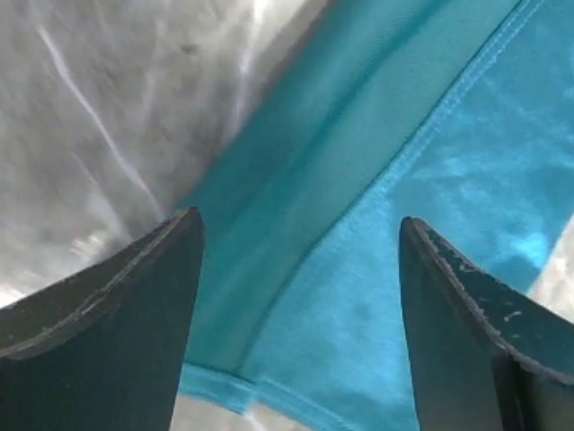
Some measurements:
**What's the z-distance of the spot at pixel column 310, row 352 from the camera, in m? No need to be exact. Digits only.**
0.23

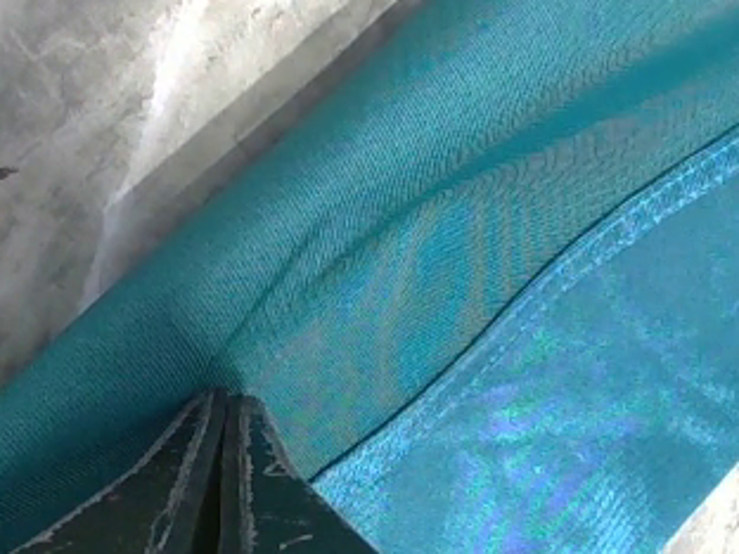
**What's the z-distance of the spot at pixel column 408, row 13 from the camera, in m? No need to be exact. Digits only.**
0.15

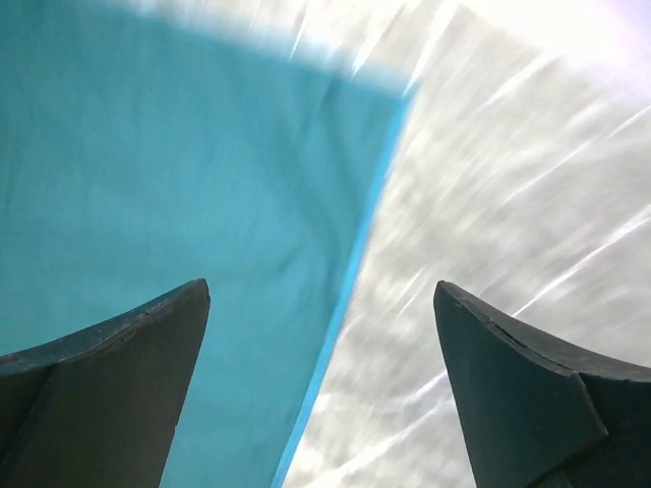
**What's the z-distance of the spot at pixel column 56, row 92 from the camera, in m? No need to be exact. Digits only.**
0.34

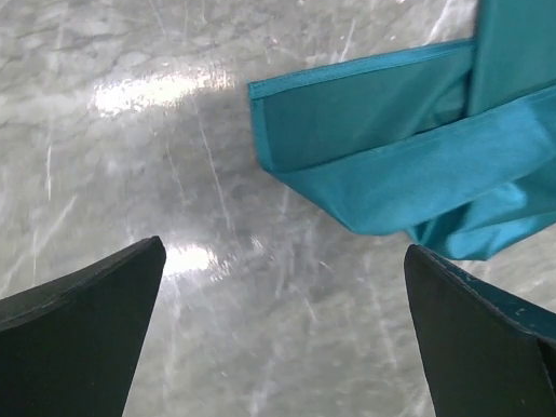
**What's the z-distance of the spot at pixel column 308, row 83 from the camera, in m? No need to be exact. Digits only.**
0.26

